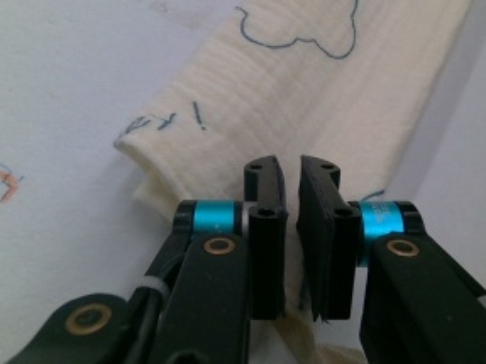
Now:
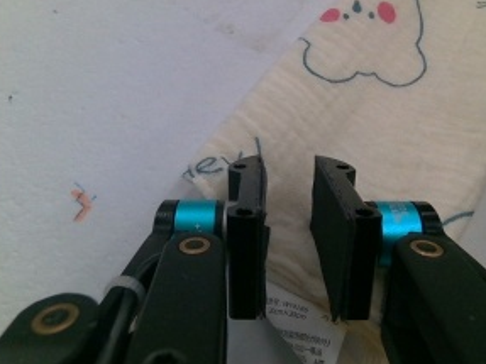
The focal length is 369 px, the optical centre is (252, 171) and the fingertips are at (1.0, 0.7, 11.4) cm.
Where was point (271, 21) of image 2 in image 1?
out of view
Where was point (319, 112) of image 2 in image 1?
[261, 76]
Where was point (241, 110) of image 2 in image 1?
[178, 81]
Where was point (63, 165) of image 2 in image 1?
out of view
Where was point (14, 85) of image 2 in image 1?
out of view
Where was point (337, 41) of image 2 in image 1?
[275, 9]
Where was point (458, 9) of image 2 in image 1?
out of view
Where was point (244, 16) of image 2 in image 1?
out of view
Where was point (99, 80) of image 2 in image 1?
[27, 61]
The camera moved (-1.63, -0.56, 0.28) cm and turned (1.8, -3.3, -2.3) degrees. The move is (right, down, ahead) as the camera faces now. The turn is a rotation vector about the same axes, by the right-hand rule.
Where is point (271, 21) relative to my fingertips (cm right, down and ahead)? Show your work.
In image 1: out of view, so can't triangulate
Depth by eye ≈ 16.3 cm
Right of the camera = (x - centre x) * depth / focal length = (271 - 252) * 16.3 / 369 = 0.8 cm
Down from the camera = (y - centre y) * depth / focal length = (21 - 171) * 16.3 / 369 = -6.6 cm
Offset = (right, down, depth) - fingertips = (0.8, -6.6, 16.3) - (1.0, 0.7, 11.4) = (-0.2, -7.3, 4.9) cm
Between the fingers? no
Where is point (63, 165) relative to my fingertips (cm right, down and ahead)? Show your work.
In image 1: out of view, so can't triangulate
Depth by eye ≈ 12.4 cm
Right of the camera = (x - centre x) * depth / focal length = (63 - 252) * 12.4 / 369 = -6.4 cm
Down from the camera = (y - centre y) * depth / focal length = (165 - 171) * 12.4 / 369 = -0.2 cm
Offset = (right, down, depth) - fingertips = (-6.4, -0.2, 12.4) - (1.0, 0.7, 11.4) = (-7.4, -0.9, 1.0) cm
Between the fingers? no
